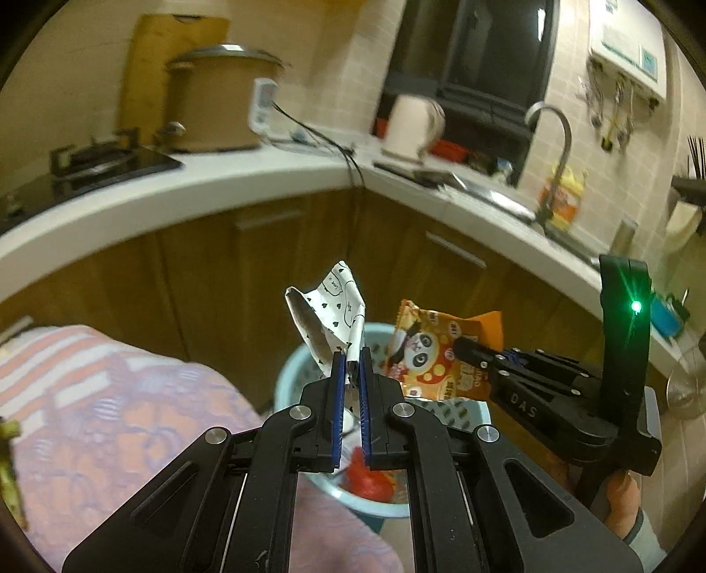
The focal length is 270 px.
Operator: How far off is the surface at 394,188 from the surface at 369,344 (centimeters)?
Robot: 33.4
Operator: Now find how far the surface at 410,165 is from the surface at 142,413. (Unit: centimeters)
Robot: 89.5
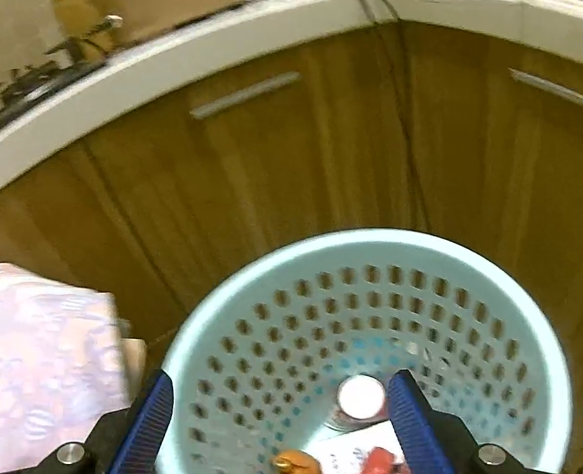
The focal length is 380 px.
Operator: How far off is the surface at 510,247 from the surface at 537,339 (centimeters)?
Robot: 34.3
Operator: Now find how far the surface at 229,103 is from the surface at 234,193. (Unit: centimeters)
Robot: 12.9
